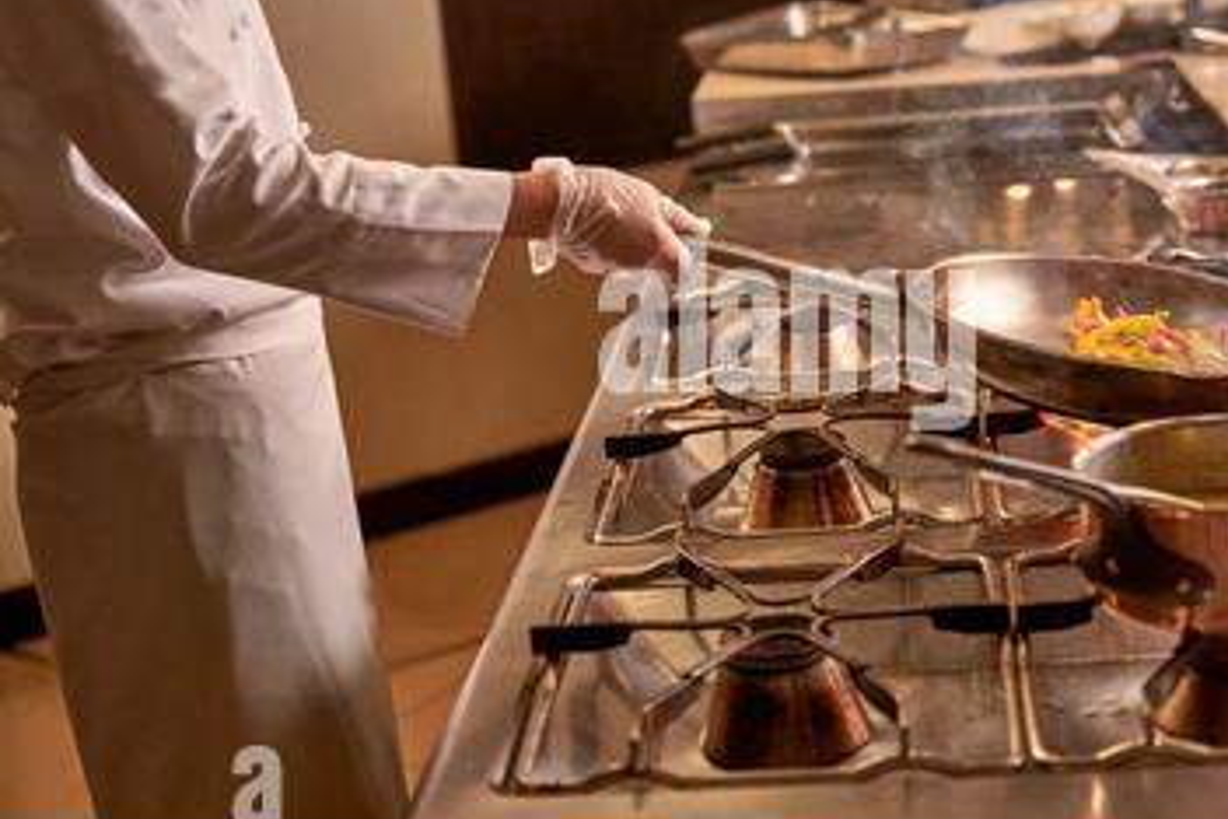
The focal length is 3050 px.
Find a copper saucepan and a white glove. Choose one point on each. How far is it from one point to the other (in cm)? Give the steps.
Copper saucepan: pixel (1212, 516), depth ≈ 170.6 cm
White glove: pixel (614, 222), depth ≈ 213.1 cm
Offset in the image plane ≈ 40.5 cm
Depth offset = 213.1 - 170.6 = 42.5 cm
Distance = √(offset in the image plane² + depth offset²) = √(40.5² + 42.5²) = 58.7 cm
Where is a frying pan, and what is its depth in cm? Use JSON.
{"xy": [1086, 383], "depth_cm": 203.4}
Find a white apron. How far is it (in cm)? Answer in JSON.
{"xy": [208, 582], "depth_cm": 220.9}
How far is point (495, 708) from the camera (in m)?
1.796
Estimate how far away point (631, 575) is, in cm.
192.8
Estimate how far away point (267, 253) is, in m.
2.048
